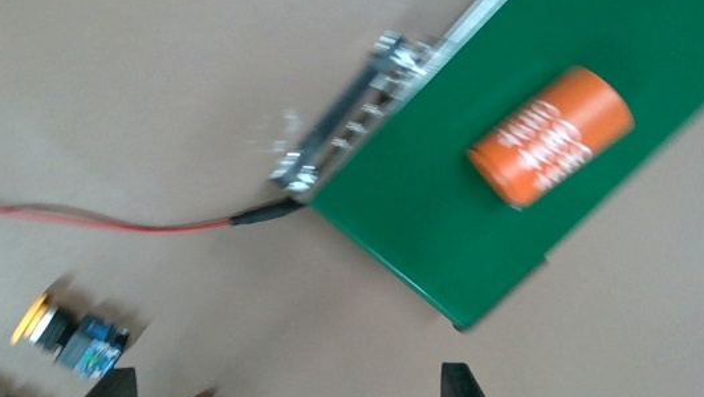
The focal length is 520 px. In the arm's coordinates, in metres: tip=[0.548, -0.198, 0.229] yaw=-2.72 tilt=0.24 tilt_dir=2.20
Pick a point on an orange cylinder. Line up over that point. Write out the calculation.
Orange cylinder: pixel (578, 116)
Where the gripper would land: (294, 190)
Gap right in the picture ≈ 0.164 m
Gap up in the picture ≈ 0.051 m
Picture right, in the arm's axes = (cos(yaw), sin(yaw)) = (cos(-2.72), sin(-2.72)) = (-0.912, -0.409)
Picture up, in the arm's axes = (-sin(yaw), cos(yaw)) = (0.409, -0.912)
Move = gap right × picture right + gap up × picture up = 0.164 × (-0.912, -0.409) + 0.051 × (0.409, -0.912) = (-0.129, -0.114) m
New position = tip + move = (0.548, -0.198) + (-0.129, -0.114) = (0.419, -0.312) m
Distance to move = √((-0.129)² + (-0.114)²) = 0.172 m
Lined up before moving (within 0.02 m)? 0.172 ≥ 0.02, so no
